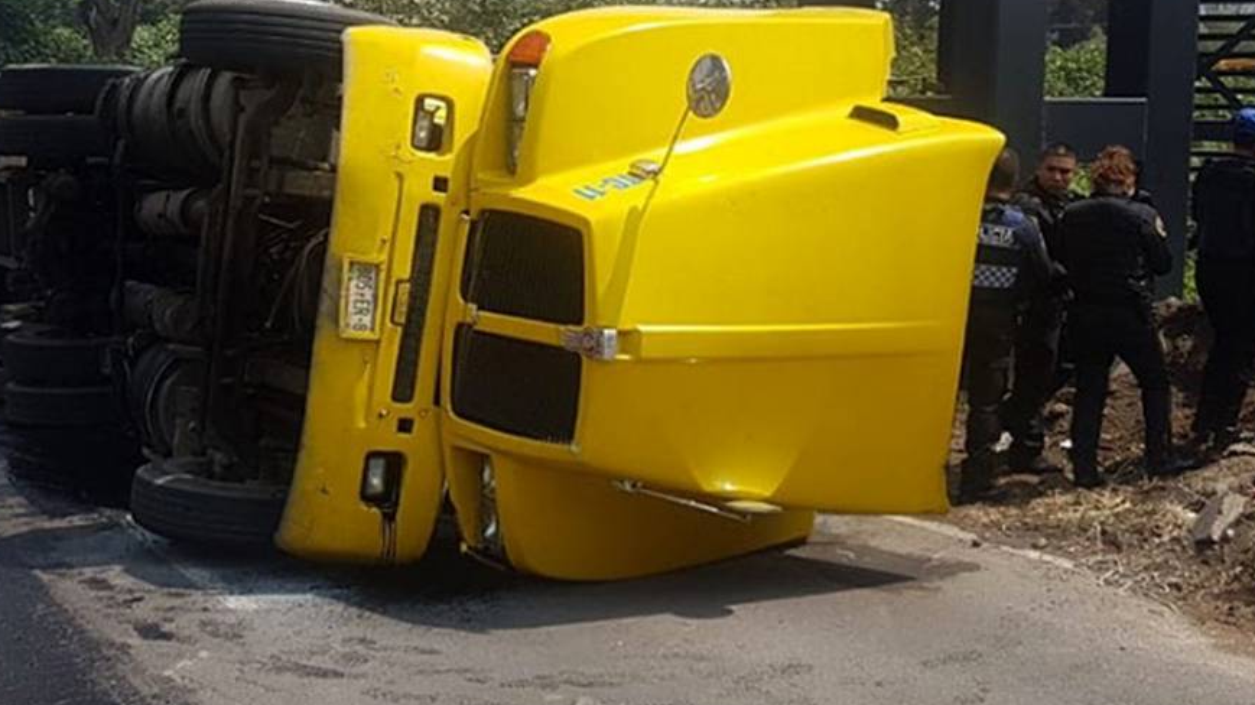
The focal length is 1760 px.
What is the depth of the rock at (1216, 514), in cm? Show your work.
Endpoints: (1238, 492), (1197, 543)
Physical size ~ 26.6 cm
Size in the image = sqrt((1238 - 1197)**2 + (543 - 492)**2) = 65 px
Depth = focal length * physical size / size in the image = 1760 * 26.6 / 65 = 720.2 cm
